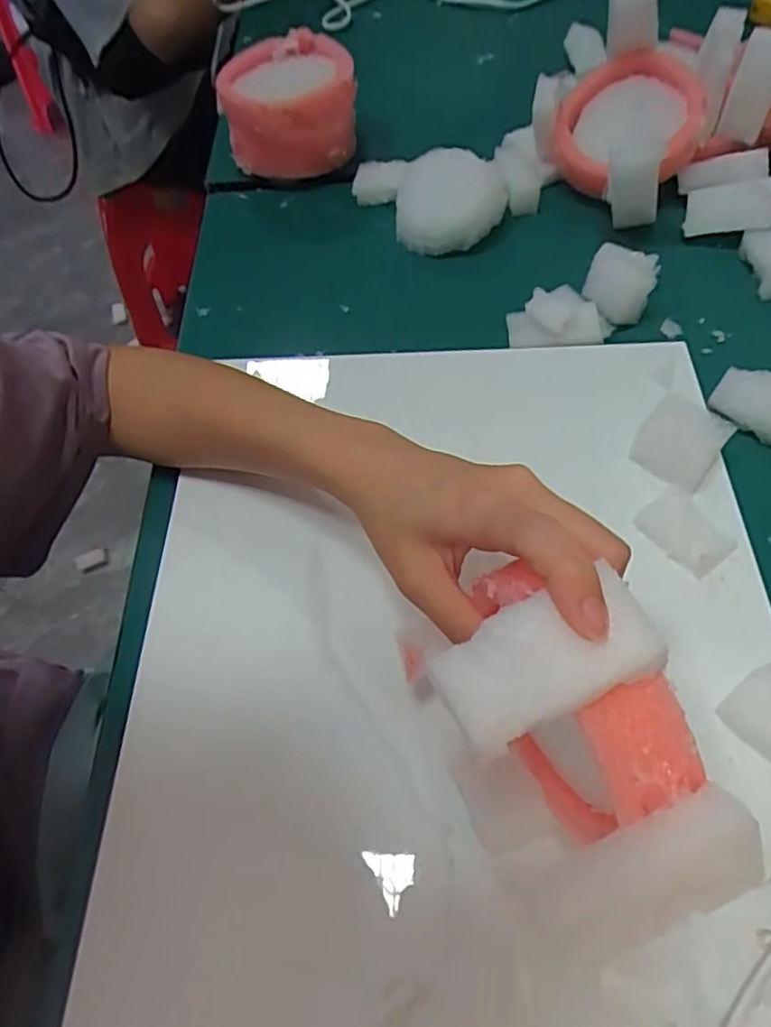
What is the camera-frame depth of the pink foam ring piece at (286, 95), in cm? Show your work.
Opposite edges: (294, 28), (294, 180)
Actual span across the view: about 11.9 cm
Apparent span = 180 - 28 = 152 px
Focal length: about 660 px
Distance = focal length * actual span / apparent span = 660 * 11.9 / 152 = 51.7 cm
